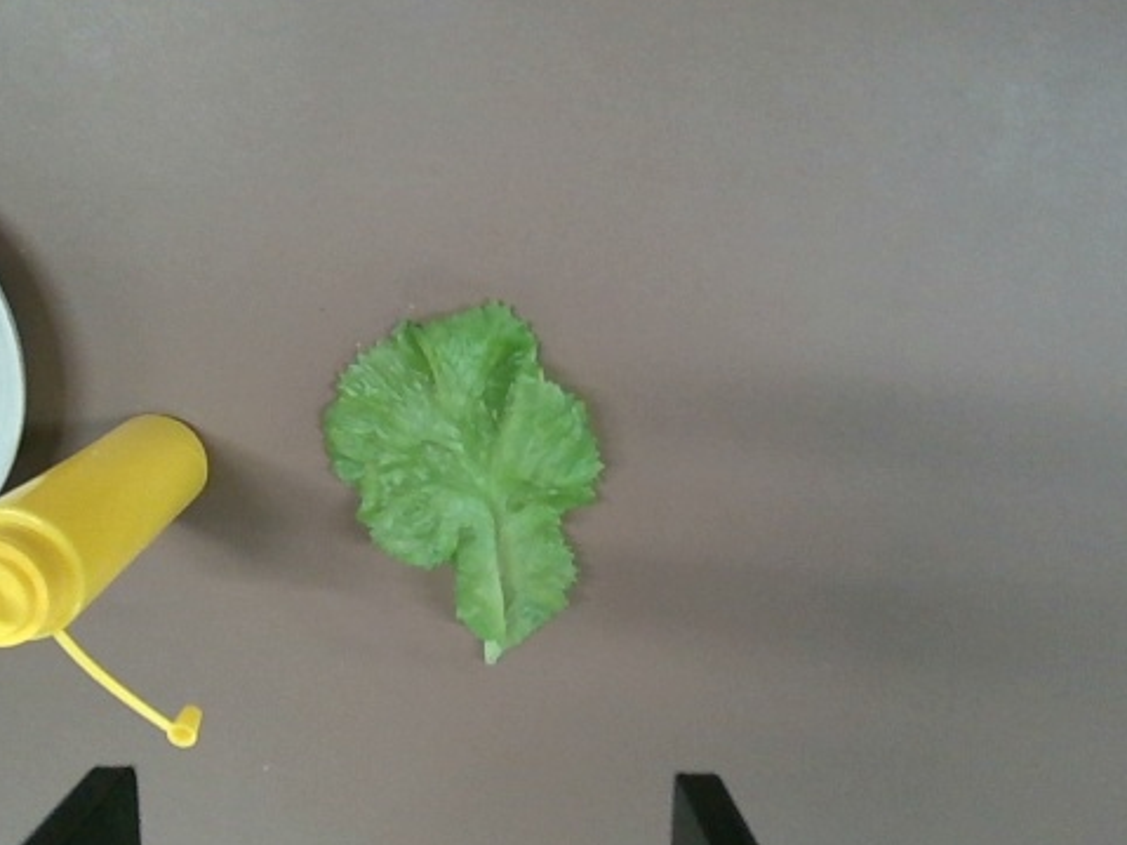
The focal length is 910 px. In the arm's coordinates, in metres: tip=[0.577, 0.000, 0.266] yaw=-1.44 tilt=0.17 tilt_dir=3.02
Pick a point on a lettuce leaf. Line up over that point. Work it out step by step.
Lettuce leaf: at (464, 453)
Going straight down, the gripper lands at: (466, 444)
Offset right in the picture ≈ -0.001 m
Offset up in the picture ≈ -0.004 m
Picture right, in the arm's axes = (cos(yaw), sin(yaw)) = (cos(-1.44), sin(-1.44)) = (0.130, -0.991)
Picture up, in the arm's axes = (-sin(yaw), cos(yaw)) = (0.991, 0.130)
Move = offset right × picture right + offset up × picture up = -0.001 × (0.130, -0.991) + (-0.004) × (0.991, 0.130) = (-0.004, 0.000) m
Goal = tip + move = (0.577, 0.000) + (-0.004, 0.000) = (0.573, 0.000) m
Distance to move = √((-0.004)² + 0.000²) = 0.004 m
Already lined up (within 0.02 m)? 0.004 < 0.02, so yes
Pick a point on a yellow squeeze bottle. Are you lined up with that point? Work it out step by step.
Yellow squeeze bottle: at (36, 554)
Going straight down, the gripper lands at: (466, 444)
Offset right in the picture ≈ -0.131 m
Offset up in the picture ≈ -0.002 m
Picture right, in the arm's axes = (cos(yaw), sin(yaw)) = (cos(-1.44), sin(-1.44)) = (0.130, -0.991)
Picture up, in the arm's axes = (-sin(yaw), cos(yaw)) = (0.991, 0.130)
Move = offset right × picture right + offset up × picture up = -0.131 × (0.130, -0.991) + (-0.002) × (0.991, 0.130) = (-0.019, 0.130) m
Goal = tip + move = (0.577, 0.000) + (-0.019, 0.130) = (0.558, 0.130) m
Distance to move = √((-0.019)² + 0.130²) = 0.131 m
Lined up (within 0.02 m)? 0.131 ≥ 0.02, so no
